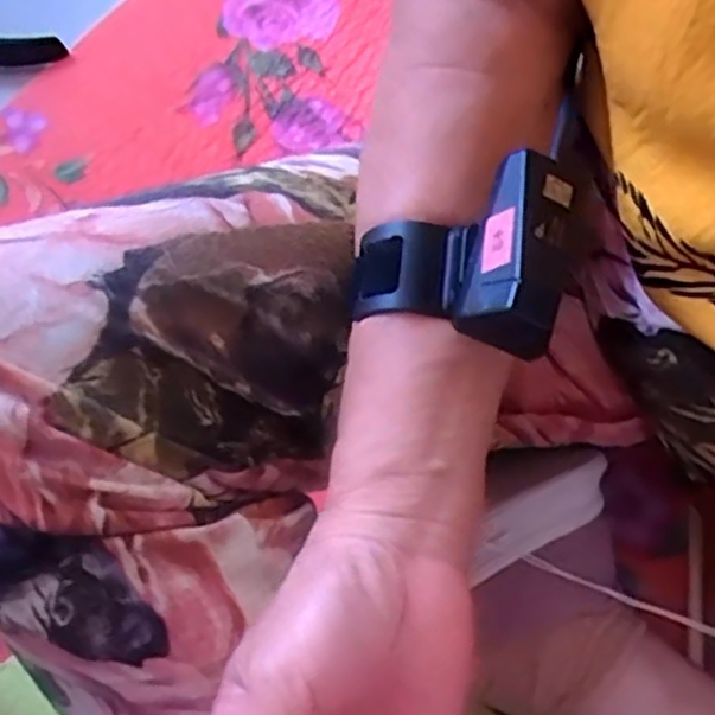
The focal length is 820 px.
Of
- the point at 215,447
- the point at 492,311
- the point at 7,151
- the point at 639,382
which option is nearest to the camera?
the point at 492,311

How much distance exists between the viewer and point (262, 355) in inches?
12.53

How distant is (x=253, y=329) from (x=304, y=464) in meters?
0.064

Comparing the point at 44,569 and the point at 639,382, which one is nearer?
the point at 44,569

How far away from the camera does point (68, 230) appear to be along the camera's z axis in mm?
302

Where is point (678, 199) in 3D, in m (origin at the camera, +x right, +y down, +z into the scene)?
(0.110, -0.054, 0.285)

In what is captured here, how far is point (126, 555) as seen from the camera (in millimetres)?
289

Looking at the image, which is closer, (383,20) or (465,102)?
(465,102)

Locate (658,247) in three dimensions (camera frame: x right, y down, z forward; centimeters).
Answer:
(10.8, -4.0, 30.0)

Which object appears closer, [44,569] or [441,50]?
[44,569]

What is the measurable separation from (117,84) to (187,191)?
0.899 ft

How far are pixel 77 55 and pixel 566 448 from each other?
1.392ft

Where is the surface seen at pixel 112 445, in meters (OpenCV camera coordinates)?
(-0.085, 0.030, 0.281)

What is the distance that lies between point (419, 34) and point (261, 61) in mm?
283

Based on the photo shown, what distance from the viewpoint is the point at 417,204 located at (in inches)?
12.28

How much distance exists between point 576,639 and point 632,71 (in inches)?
10.45

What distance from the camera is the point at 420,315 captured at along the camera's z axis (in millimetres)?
305

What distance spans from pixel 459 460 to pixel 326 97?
362 millimetres

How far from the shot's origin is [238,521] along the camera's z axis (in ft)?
1.006

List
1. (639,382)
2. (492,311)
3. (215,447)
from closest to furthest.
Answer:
(492,311) < (215,447) < (639,382)

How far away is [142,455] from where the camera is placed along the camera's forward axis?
0.943ft

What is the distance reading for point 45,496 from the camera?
10.81 inches

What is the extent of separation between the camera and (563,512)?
39.9 centimetres
